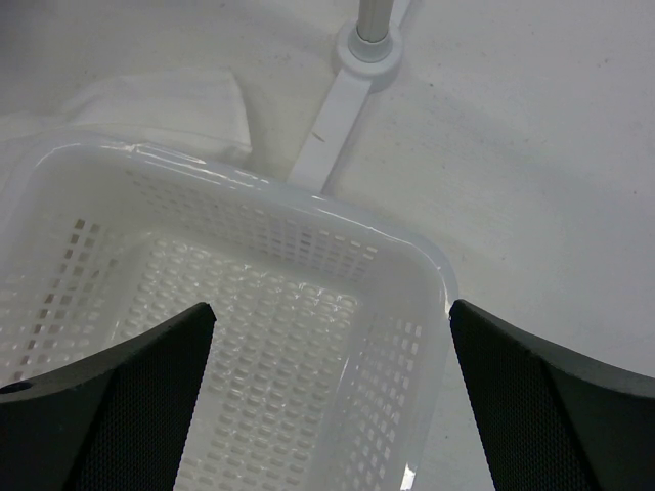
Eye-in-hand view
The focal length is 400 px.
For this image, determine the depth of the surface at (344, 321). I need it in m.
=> 0.323 meters
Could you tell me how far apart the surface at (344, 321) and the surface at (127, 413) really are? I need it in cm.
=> 24.1 centimeters
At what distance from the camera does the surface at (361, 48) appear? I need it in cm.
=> 31.5 centimeters
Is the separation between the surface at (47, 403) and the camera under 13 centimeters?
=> yes
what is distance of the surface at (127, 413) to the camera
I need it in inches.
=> 3.5 inches
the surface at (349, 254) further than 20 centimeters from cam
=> yes
